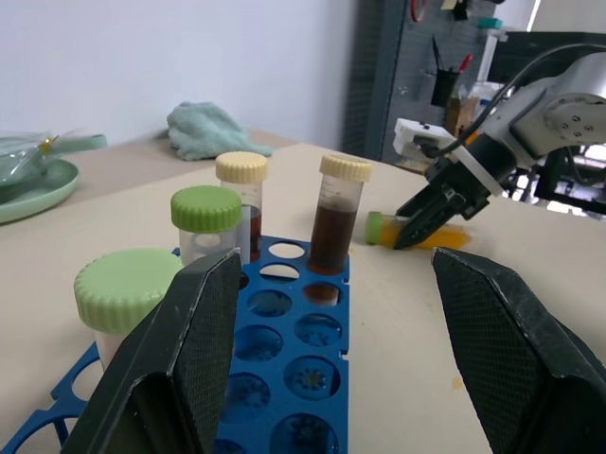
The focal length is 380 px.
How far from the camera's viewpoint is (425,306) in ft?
1.012

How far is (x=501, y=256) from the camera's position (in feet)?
1.314

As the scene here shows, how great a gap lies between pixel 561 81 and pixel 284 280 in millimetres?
283

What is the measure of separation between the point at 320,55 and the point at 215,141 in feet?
1.862

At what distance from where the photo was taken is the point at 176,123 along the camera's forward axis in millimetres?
624

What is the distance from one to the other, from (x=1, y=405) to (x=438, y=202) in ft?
1.187

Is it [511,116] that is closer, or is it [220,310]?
[220,310]

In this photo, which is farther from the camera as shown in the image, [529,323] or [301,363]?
[301,363]

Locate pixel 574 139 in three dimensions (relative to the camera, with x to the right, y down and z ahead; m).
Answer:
(0.231, -0.078, 0.313)

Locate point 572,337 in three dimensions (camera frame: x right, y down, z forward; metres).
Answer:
(0.046, 0.018, 0.063)

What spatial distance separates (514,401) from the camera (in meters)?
0.066

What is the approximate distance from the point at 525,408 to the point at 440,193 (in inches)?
12.86

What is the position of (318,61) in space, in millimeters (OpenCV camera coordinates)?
(43, -476, 1033)

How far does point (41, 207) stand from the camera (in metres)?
0.394

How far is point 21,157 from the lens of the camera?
0.390 metres

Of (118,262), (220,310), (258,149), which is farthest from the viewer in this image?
(258,149)

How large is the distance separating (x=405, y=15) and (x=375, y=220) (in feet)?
2.897

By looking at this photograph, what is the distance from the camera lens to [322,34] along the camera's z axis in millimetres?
1004

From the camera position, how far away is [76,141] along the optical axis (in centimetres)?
40.5

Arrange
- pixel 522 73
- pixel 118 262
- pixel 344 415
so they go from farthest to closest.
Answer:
pixel 522 73 → pixel 344 415 → pixel 118 262

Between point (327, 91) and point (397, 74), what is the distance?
0.694ft

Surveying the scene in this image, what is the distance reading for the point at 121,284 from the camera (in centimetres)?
11.7
